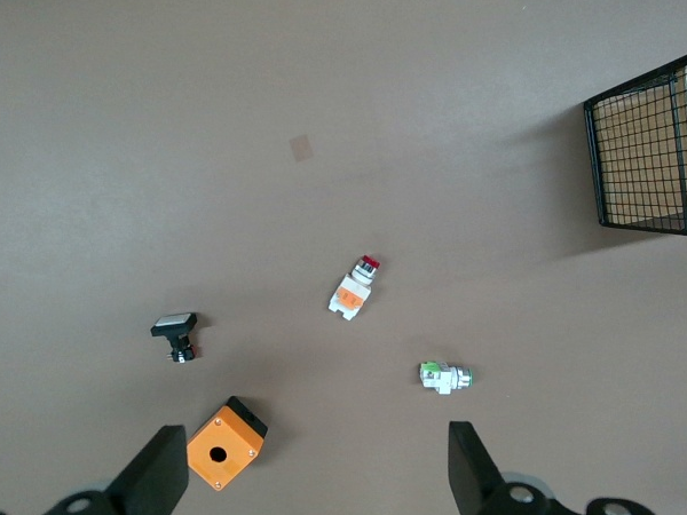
Give the depth of pixel (624, 63) relative to the camera. Measure in m.
Answer: Pixel (624, 63) sits about 0.536 m away.
How much distance lies between pixel (586, 101) and pixel (624, 63), point to point in m?
Answer: Estimated: 0.063 m.
Need depth of pixel (249, 107) from the camera. Measure in m.
Answer: Pixel (249, 107) sits about 0.561 m away.
Less than 1 m from the camera: is that where pixel (463, 197) is? True or false?
Answer: True
depth from camera for pixel (586, 101)
Measure in m.
Answer: Roughly 0.540 m from the viewpoint.
What's the z-distance of pixel (376, 261) from the camera in m?
Answer: That's 0.568 m.
